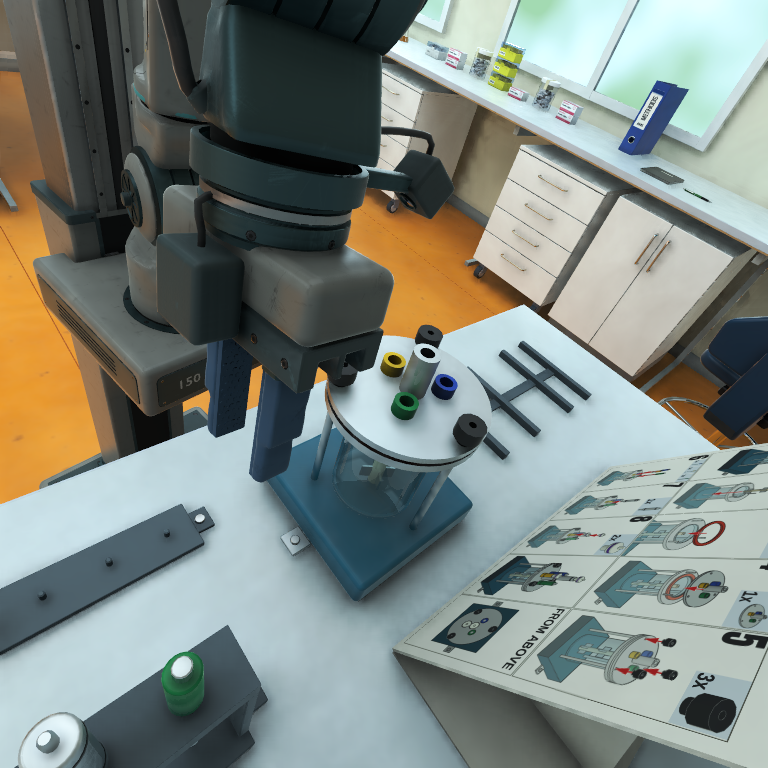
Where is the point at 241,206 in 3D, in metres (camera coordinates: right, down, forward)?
(-0.052, -0.065, 0.169)

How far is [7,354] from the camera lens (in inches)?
64.36

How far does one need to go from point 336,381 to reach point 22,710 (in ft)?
1.073

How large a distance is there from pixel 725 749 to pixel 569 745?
245 mm

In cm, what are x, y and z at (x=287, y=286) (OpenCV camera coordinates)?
(-3.5, -3.5, 16.9)

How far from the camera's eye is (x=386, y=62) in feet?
10.573

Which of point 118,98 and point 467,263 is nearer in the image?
point 118,98

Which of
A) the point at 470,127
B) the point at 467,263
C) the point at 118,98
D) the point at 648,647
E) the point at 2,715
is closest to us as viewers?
the point at 648,647

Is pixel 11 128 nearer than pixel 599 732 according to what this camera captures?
No

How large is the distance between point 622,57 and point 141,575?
3334 millimetres

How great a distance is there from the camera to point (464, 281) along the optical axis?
2.883 metres

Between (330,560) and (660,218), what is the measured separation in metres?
2.269

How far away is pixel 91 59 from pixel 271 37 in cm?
61.0

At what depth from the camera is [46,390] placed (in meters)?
1.572

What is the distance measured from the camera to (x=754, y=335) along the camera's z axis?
4.699 feet

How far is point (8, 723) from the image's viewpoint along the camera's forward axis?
32.7 cm

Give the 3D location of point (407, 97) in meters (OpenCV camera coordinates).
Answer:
(0.144, -1.756, 2.843)

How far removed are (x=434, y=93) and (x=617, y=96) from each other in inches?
41.45

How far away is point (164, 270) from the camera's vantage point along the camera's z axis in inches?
7.22

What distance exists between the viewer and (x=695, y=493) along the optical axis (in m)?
0.467

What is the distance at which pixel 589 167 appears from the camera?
2.447 metres

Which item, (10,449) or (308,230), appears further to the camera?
(10,449)

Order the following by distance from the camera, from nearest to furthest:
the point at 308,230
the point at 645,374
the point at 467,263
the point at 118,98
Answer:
the point at 308,230 → the point at 118,98 → the point at 645,374 → the point at 467,263
